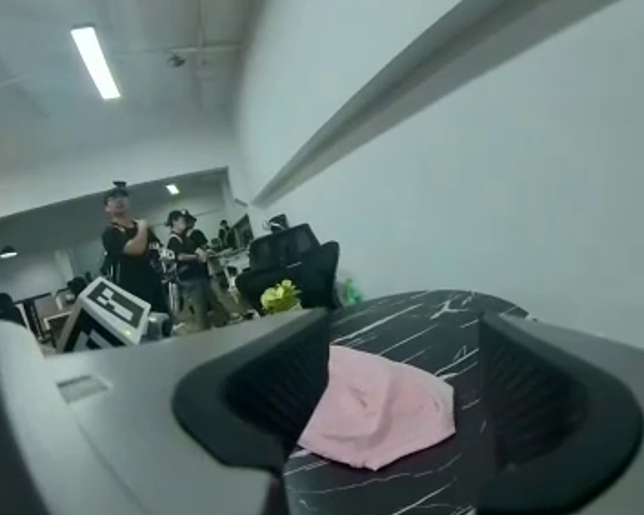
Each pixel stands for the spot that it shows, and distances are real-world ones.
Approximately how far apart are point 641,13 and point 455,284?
1.10m

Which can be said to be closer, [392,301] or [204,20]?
[392,301]

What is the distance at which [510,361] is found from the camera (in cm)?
7.0

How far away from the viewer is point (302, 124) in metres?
1.55

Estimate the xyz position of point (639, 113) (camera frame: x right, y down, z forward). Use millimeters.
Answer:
(674, -270, 278)

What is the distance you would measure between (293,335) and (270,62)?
2282 millimetres

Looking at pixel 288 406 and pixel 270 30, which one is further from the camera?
pixel 270 30

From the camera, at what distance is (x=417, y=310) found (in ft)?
2.35

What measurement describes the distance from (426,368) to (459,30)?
0.91 m

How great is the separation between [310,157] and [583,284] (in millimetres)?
1836

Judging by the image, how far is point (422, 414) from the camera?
0.36 m

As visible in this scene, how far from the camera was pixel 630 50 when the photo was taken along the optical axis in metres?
0.23

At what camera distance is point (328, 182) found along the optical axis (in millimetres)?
1855

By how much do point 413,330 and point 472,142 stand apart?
2.010 ft

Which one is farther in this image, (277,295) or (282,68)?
(282,68)

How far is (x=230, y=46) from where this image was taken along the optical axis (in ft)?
8.12

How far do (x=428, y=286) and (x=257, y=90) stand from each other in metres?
2.25

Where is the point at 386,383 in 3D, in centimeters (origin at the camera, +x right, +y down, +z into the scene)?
(9.7, 21.4, 45.8)

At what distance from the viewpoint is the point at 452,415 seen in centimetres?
34.0

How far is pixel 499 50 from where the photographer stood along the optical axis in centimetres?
51.4

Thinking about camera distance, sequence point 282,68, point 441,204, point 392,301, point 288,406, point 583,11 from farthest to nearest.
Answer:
point 282,68, point 441,204, point 392,301, point 583,11, point 288,406

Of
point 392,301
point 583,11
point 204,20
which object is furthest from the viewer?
point 204,20

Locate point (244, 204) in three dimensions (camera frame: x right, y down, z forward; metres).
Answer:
(-1.191, -0.758, 4.257)
